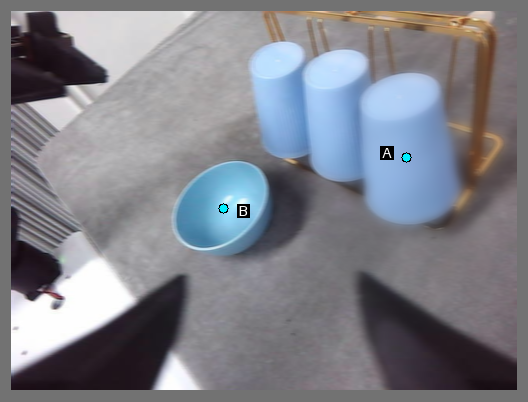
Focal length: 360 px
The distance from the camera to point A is 27.0 cm.
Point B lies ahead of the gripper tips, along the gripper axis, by 31.7 cm.
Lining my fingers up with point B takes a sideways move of 6.1 cm to the left.
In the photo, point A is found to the right of the gripper.
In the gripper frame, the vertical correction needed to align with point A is 0.4 cm up.
